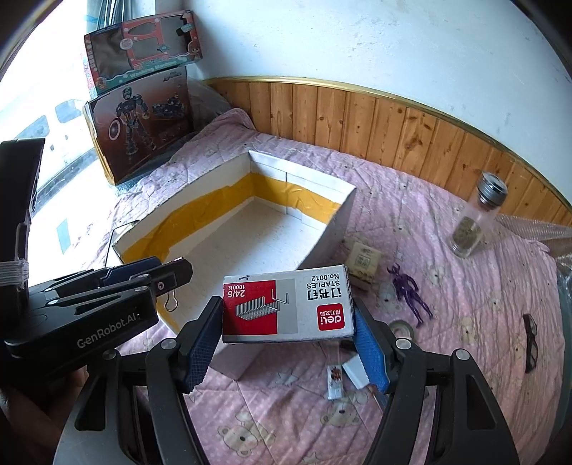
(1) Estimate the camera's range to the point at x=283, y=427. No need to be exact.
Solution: About 20 centimetres.
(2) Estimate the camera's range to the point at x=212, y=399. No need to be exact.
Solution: About 22 centimetres.
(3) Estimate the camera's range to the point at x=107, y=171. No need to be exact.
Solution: About 54 centimetres.
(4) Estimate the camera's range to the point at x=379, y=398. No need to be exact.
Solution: About 21 centimetres.
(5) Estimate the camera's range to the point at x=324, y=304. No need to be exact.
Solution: About 11 centimetres.
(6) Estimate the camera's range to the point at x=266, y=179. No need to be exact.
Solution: About 41 centimetres.
